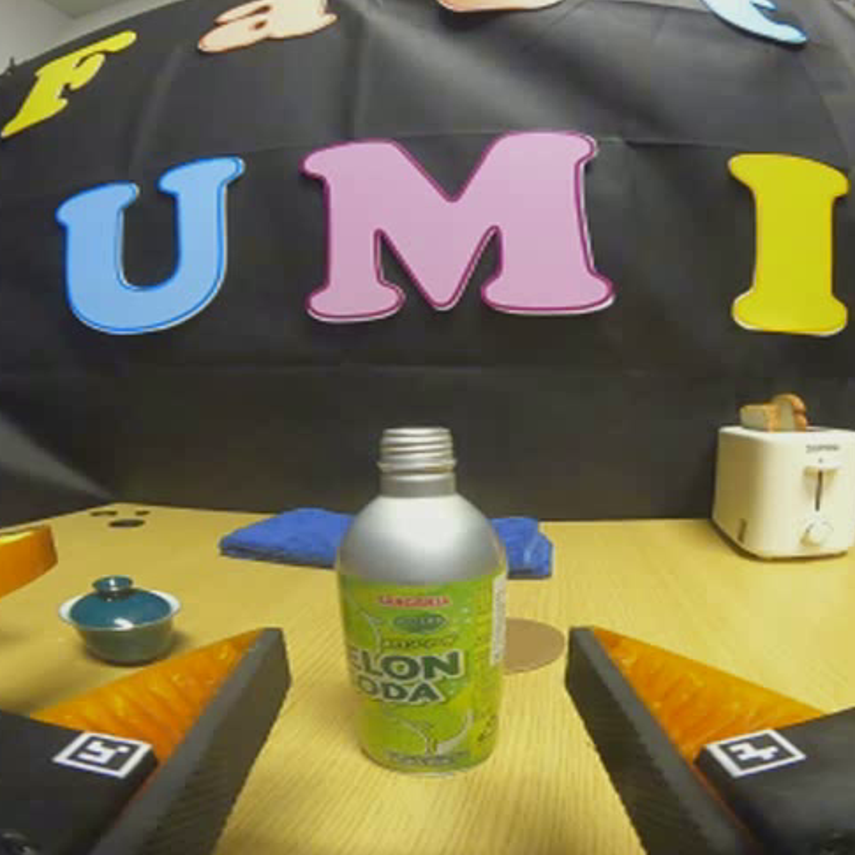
Query: Is the bottle at column 420, row 549 more than 3.4 in in width?
Result: No
Query: Toward which side of the frame must the bottle at column 420, row 549 be moved to get to the lid at column 115, row 607? Say left or right.
Result: left
Query: Direction check: does moving the coaster at column 531, row 637 to the lid at column 115, row 607 mean going left or right in the image?
Result: left
Query: To reach where the coaster at column 531, row 637 sits, must the bottle at column 420, row 549 move closer to the camera or farther from the camera?
Result: farther
